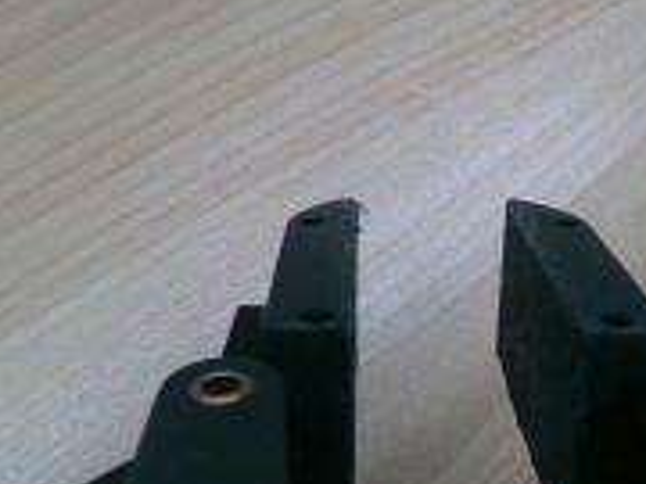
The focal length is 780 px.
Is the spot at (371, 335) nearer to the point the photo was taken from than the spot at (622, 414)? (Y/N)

N

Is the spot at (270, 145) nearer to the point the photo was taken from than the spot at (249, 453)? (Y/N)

N

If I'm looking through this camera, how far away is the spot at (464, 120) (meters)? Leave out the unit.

0.170

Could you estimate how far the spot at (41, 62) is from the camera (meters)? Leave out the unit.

0.181

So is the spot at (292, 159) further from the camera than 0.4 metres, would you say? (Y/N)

N

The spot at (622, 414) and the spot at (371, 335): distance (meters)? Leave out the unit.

0.072

